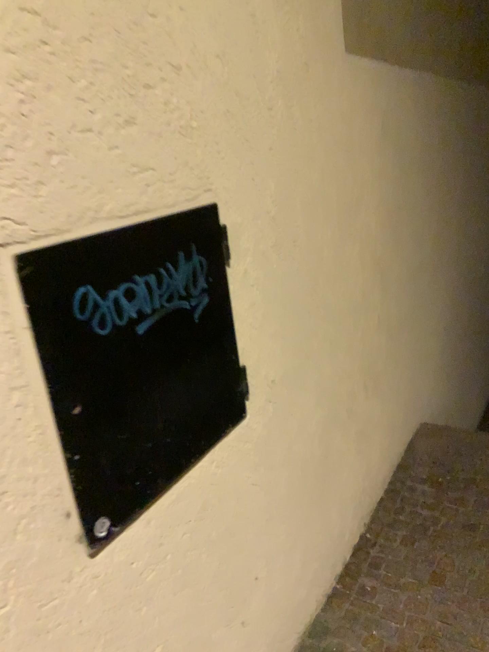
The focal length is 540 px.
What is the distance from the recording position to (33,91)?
0.77 metres

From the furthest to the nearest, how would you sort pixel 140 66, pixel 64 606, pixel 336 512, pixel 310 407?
pixel 336 512
pixel 310 407
pixel 140 66
pixel 64 606

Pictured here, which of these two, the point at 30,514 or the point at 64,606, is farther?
the point at 64,606

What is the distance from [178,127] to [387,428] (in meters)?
1.70

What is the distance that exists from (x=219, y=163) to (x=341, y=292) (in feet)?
2.58

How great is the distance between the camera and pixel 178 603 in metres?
1.13

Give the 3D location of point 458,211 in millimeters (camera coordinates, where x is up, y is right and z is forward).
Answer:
(689, 1380, 3486)

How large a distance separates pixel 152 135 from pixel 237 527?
3.00 ft

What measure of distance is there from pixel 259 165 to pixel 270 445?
718 millimetres

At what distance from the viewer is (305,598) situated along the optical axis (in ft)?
5.47

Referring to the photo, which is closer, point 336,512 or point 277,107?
point 277,107

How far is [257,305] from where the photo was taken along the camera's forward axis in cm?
135

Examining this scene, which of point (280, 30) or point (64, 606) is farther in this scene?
point (280, 30)

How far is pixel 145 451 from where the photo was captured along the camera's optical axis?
3.31 ft

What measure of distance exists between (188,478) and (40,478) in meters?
0.38

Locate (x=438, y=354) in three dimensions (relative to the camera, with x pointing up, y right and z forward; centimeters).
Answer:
(-21, 117, 326)

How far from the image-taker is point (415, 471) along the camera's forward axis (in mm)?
2383

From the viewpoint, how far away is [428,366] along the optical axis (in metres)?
2.97

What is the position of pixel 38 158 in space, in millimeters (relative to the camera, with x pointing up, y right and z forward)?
(231, -295, 781)

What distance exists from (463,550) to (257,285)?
4.22 feet

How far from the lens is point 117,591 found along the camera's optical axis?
0.98 meters

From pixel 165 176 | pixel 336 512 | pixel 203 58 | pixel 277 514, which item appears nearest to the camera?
pixel 165 176

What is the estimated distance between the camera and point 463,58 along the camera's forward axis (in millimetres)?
3801
